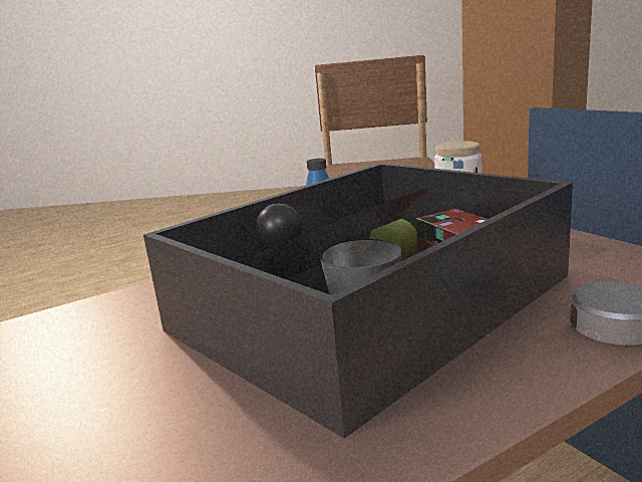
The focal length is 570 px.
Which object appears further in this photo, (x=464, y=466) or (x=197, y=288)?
(x=197, y=288)

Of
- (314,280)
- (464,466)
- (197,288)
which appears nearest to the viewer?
(464,466)

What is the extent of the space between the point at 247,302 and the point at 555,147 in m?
0.86

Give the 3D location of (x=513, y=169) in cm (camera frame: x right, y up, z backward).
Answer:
(90.9, 33.9, -266.9)

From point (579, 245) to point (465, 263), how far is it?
0.35 m

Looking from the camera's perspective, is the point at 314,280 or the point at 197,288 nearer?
the point at 197,288

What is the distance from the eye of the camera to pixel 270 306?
0.48m

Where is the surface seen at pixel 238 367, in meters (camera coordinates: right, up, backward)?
(-0.081, -0.123, -0.553)

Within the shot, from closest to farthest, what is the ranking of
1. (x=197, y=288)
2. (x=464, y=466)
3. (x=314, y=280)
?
(x=464, y=466) → (x=197, y=288) → (x=314, y=280)

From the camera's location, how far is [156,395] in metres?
0.54

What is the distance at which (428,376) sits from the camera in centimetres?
52.4

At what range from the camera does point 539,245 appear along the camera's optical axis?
634 millimetres

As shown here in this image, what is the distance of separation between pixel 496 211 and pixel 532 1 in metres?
2.00

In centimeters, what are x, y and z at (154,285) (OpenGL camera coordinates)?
(-18.9, -5.1, -64.6)

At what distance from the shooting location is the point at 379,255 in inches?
24.98

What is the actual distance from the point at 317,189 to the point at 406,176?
144mm

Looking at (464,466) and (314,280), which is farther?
(314,280)

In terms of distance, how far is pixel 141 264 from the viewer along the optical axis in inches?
108.24

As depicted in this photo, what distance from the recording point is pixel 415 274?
0.48m

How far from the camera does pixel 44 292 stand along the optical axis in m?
2.52

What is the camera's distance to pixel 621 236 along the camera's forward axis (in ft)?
3.47

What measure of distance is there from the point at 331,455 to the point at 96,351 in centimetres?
32.8
